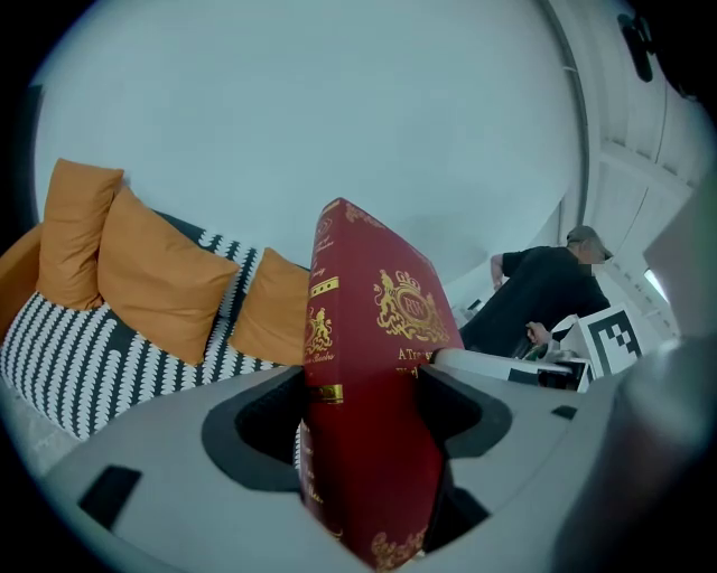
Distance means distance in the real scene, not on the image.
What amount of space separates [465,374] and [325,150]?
618 millimetres

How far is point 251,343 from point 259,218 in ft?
1.411

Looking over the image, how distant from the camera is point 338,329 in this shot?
3.15 inches

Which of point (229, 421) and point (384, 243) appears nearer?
point (229, 421)

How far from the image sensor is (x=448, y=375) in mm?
68

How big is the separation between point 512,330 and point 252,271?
3.649 feet

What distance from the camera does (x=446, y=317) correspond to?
0.464 feet

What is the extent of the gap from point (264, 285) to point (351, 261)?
1.536ft

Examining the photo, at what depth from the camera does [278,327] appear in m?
0.524

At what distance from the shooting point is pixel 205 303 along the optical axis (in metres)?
0.359

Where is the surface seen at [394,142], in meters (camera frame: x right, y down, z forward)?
(0.116, -0.489, 0.472)

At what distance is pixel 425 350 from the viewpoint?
108mm

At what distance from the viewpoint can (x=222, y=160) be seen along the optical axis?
354mm

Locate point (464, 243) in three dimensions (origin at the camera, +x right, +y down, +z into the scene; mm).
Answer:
(595, -242, 872)

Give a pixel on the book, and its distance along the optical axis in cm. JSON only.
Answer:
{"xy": [375, 370], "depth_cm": 8.1}

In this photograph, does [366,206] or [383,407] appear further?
[366,206]

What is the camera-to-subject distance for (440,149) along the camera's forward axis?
0.515 meters

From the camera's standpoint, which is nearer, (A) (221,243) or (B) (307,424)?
(B) (307,424)
